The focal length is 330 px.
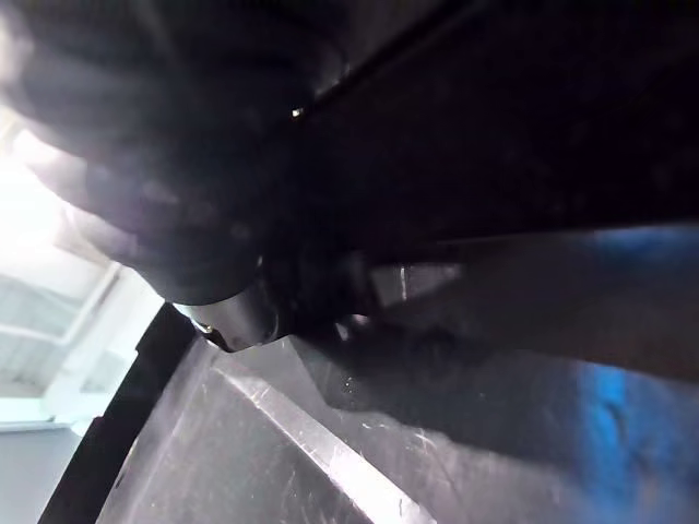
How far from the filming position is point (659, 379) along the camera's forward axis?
8.3 cm

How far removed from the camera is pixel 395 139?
0.069m

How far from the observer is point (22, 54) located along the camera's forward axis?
0.048m

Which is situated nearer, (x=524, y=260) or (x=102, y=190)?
(x=102, y=190)

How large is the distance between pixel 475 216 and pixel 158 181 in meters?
0.068

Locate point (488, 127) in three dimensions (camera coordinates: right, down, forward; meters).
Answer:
(0.027, -0.027, 0.062)

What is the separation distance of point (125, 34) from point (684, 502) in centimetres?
13.9

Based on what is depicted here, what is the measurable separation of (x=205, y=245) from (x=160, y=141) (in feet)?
0.085

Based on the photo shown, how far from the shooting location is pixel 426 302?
9.9cm

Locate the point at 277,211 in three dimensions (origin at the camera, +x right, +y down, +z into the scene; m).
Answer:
(-0.017, -0.016, 0.088)

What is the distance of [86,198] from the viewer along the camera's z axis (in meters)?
0.065

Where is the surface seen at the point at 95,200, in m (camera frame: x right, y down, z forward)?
(-0.049, -0.014, 0.066)

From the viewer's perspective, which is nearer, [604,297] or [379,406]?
[604,297]

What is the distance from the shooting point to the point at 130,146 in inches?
2.39

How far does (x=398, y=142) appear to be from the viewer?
0.228 ft

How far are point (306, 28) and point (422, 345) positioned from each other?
0.079 metres

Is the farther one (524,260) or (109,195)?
(524,260)

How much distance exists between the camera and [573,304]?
0.074 metres

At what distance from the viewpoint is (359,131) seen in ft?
0.233

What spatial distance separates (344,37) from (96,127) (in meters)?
0.046

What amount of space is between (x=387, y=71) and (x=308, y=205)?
4.1cm
